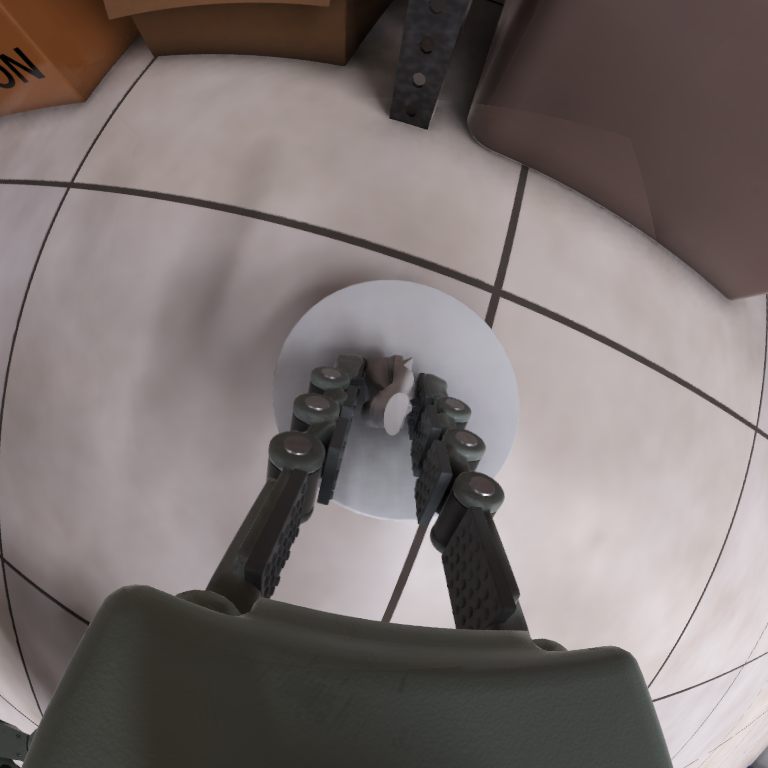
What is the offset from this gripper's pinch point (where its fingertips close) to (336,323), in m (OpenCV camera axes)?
(-0.026, -0.041, 0.038)

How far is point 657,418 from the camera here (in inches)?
11.27

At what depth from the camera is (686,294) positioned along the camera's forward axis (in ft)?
0.958

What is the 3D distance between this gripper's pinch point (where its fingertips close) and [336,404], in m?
0.037

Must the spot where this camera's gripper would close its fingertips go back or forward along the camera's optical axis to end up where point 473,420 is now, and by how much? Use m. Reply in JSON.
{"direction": "forward", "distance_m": 0.033}

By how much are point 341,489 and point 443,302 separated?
117 millimetres

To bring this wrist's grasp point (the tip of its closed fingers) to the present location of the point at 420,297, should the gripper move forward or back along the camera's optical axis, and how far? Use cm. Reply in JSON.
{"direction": "forward", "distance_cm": 5.2}

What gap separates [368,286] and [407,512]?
0.121 m

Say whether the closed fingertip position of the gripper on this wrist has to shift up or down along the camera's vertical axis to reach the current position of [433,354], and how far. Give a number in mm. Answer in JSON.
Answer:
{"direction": "up", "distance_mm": 25}

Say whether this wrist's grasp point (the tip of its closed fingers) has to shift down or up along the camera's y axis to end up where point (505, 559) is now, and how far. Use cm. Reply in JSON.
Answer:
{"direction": "down", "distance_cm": 3.1}

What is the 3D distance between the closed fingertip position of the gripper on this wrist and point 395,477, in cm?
3.9

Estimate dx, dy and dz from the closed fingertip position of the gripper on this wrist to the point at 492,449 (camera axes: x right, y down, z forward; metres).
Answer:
(0.055, 0.024, 0.029)

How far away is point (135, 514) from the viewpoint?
24.6 centimetres

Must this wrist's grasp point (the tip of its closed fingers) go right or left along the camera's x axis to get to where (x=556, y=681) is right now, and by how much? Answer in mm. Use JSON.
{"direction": "right", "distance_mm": 22}

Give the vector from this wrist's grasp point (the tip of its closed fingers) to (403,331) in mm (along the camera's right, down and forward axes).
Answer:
(9, -37, 43)

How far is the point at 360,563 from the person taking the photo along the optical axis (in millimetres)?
262

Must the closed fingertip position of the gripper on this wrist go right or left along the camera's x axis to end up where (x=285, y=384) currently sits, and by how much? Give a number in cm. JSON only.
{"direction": "left", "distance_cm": 4.9}

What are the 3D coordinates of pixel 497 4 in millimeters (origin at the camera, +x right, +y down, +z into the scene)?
(153, -510, 279)

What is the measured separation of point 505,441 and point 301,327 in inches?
4.78

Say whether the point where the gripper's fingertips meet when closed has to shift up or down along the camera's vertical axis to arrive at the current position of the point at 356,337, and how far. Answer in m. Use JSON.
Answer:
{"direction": "up", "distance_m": 0.033}
